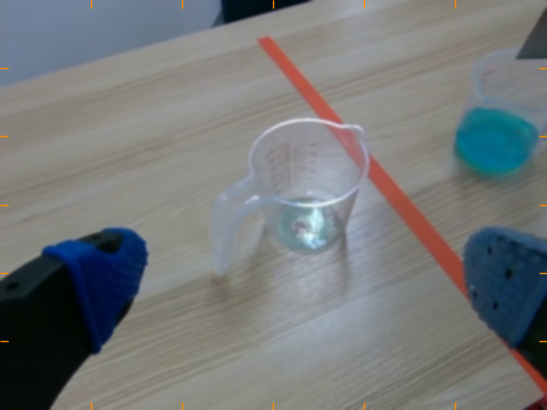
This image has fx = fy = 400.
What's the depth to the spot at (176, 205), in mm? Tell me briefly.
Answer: Around 407 millimeters.
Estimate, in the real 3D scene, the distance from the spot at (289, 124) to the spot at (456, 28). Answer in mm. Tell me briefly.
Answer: Around 394 millimeters.
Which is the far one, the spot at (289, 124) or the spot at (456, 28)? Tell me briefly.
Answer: That's the spot at (456, 28).
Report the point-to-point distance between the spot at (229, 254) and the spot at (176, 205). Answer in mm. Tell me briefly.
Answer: Straight line: 97 millimeters.
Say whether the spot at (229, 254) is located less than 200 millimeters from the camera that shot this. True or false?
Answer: False.
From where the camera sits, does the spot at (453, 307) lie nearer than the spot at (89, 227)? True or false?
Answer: True.
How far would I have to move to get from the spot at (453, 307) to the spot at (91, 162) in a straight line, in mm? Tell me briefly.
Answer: Roughly 397 millimeters.
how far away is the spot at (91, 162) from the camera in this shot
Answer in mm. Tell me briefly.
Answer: Its depth is about 451 millimeters.
